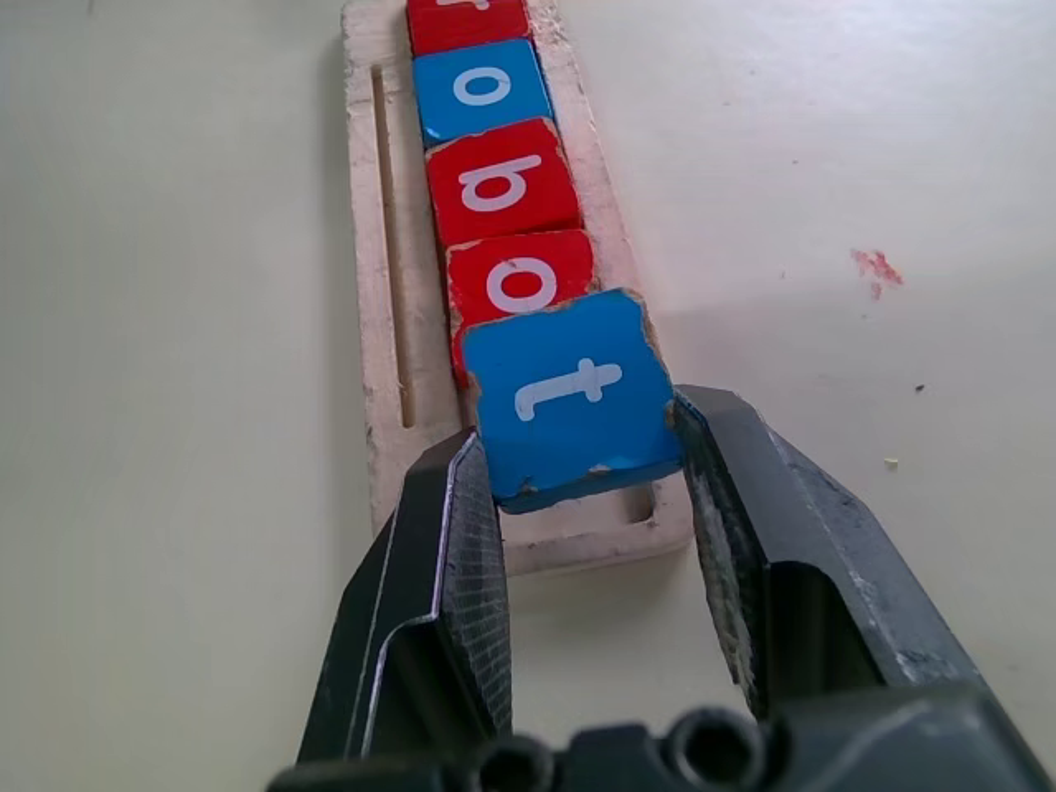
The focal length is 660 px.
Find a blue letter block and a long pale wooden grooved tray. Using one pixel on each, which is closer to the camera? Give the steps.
Blue letter block: pixel (570, 378), depth ≈ 10.1 cm
Long pale wooden grooved tray: pixel (416, 411), depth ≈ 12.5 cm
Compare the depths: 10.1 < 12.5
Closer: blue letter block
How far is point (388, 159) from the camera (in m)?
0.153
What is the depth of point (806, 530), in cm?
6.3
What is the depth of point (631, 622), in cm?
11.3
